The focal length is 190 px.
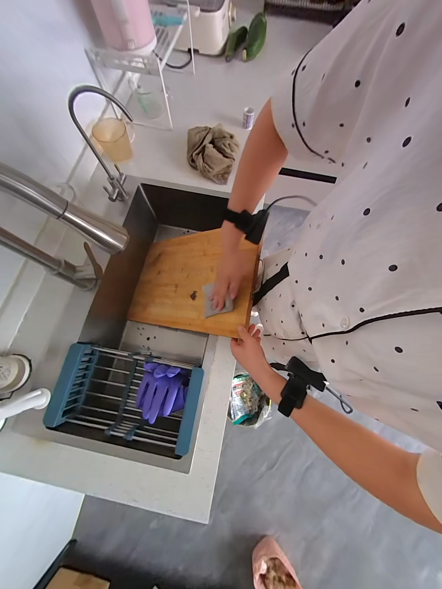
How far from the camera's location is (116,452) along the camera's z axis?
1.442ft

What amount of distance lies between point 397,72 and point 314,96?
8.9 centimetres

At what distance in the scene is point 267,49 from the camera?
78.1 centimetres

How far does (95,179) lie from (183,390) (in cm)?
68.0

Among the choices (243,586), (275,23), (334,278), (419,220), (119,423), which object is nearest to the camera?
(419,220)

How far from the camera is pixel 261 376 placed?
1.164 ft

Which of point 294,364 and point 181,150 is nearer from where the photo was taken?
point 294,364

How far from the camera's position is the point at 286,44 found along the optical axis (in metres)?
0.791

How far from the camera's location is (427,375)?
0.496 feet

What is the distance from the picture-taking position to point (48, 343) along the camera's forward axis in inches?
20.29

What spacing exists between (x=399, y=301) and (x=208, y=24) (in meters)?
1.129

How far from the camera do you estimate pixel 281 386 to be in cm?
33.6

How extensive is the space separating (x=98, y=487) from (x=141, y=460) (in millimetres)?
103

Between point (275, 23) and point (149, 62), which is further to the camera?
point (275, 23)

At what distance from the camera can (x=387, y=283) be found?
0.159 m

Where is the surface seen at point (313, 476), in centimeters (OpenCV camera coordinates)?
(50.5, 99.3, 104.9)

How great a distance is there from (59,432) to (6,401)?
0.135m

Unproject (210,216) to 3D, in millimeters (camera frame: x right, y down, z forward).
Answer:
(-38, -291, 713)

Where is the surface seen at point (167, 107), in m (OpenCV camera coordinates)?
(-0.182, -0.641, 0.657)

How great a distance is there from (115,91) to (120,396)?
38.58 inches

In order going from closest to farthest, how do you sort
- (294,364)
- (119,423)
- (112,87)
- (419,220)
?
(419,220)
(294,364)
(119,423)
(112,87)

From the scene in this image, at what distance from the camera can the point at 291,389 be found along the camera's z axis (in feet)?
1.076

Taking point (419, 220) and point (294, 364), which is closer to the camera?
point (419, 220)
